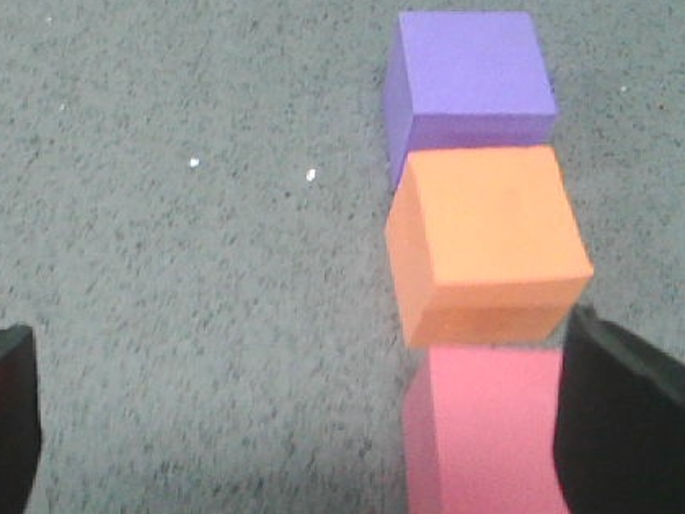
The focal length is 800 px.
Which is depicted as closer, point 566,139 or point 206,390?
point 206,390

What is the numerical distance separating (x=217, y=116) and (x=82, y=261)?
0.100 m

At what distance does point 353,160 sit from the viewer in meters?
0.388

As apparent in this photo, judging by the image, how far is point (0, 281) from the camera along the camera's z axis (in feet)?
1.108

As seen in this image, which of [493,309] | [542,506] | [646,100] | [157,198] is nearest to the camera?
[542,506]

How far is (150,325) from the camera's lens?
1.098ft

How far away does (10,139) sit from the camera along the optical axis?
37.4 cm

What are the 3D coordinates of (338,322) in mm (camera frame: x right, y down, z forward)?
(-2, 28, 344)

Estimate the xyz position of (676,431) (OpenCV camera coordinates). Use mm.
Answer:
(34, 18, 86)

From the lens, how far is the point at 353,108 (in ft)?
1.325

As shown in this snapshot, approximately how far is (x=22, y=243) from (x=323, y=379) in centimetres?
14.6

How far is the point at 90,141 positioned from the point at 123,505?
171 millimetres

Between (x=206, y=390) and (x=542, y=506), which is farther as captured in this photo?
(x=206, y=390)

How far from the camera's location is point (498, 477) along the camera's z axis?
260 millimetres

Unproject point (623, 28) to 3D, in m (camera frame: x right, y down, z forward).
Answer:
(0.157, -0.128, 0.450)

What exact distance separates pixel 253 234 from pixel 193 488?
11.3 centimetres

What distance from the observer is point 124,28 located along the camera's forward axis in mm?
417

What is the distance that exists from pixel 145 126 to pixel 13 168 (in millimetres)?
65

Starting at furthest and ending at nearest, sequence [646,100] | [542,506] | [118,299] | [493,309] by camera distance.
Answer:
[646,100]
[118,299]
[493,309]
[542,506]

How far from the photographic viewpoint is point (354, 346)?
33.9 cm

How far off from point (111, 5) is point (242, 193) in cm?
14.4

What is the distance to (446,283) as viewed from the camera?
0.289 m

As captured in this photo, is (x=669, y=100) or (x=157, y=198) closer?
(x=157, y=198)
